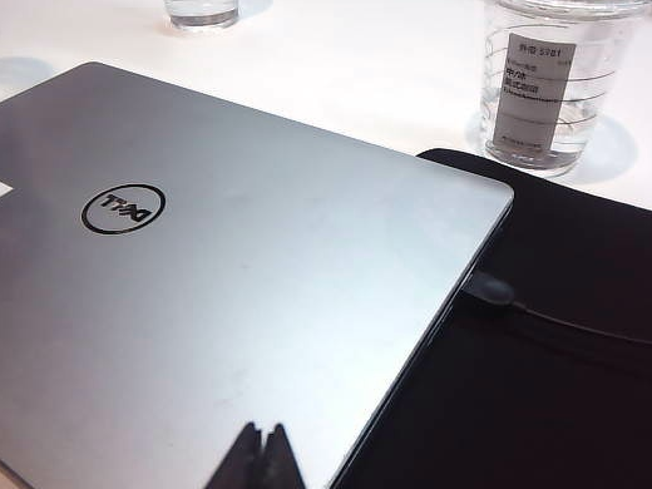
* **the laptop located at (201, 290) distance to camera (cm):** 24
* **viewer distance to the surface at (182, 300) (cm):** 24
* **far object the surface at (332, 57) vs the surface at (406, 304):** surface at (332, 57)
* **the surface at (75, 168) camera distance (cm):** 31
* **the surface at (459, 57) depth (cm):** 46
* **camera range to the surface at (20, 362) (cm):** 22
